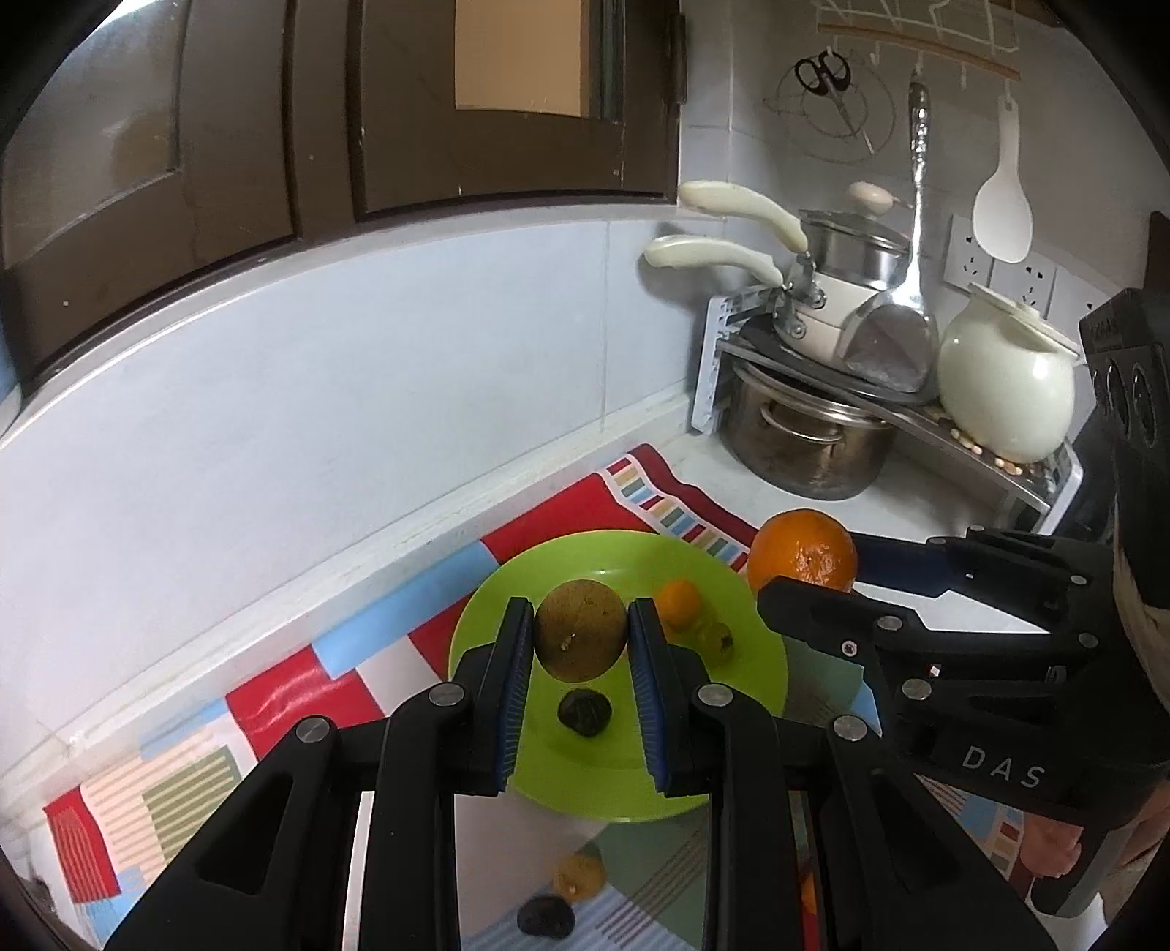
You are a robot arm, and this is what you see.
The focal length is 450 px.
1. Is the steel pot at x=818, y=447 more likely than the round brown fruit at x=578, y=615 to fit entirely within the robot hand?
no
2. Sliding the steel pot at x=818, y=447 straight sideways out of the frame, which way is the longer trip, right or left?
left
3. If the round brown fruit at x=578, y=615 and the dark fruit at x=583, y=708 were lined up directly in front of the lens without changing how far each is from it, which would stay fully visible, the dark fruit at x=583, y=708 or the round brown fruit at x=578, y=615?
the round brown fruit
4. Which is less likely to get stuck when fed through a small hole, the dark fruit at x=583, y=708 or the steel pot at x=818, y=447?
the dark fruit
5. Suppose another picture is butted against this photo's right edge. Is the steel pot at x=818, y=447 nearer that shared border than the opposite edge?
yes
